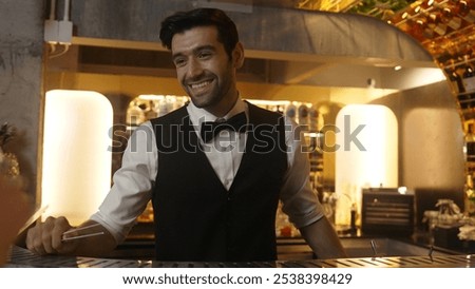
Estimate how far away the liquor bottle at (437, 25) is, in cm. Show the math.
Edges: (429, 15), (445, 32)
Physical size ≈ 9.4 cm
Size in the image = sqrt((445 - 429)^2 + (32 - 15)^2) = 23 px
Focal length ≈ 500 px
Distance from the camera = focal length * physical size / size in the image = 500 * 9.4 / 23 = 204.3 cm
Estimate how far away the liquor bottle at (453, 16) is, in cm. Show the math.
Edges: (453, 6), (453, 30)
Physical size ≈ 9.1 cm
Size in the image = 30 - 6 = 24 px
Distance from the camera = focal length * physical size / size in the image = 500 * 9.1 / 24 = 189.6 cm
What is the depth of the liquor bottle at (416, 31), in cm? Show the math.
Edges: (406, 22), (424, 37)
Physical size ≈ 7.6 cm
Size in the image = sqrt((424 - 406)^2 + (37 - 22)^2) = 23 px
Distance from the camera = focal length * physical size / size in the image = 500 * 7.6 / 23 = 165.2 cm
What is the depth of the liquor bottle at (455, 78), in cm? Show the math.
Edges: (455, 66), (455, 93)
Physical size ≈ 10.6 cm
Size in the image = 93 - 66 = 27 px
Distance from the camera = focal length * physical size / size in the image = 500 * 10.6 / 27 = 196.3 cm
